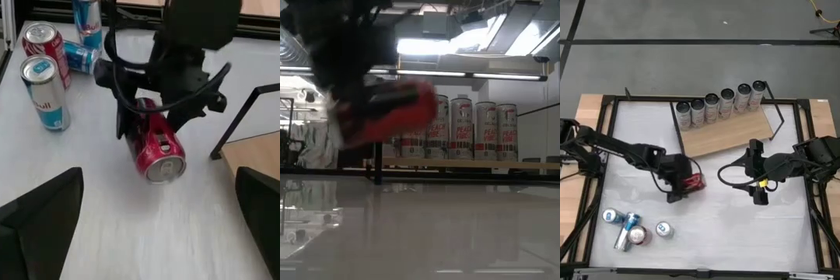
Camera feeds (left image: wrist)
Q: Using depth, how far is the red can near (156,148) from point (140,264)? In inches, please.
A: 7.1 inches
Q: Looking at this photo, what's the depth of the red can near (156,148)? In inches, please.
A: 11.9 inches
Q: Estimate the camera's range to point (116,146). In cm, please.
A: 45.3 centimetres
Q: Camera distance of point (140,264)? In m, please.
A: 0.361 metres
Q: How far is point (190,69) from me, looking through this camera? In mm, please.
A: 280 millimetres
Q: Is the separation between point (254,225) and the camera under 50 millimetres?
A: no
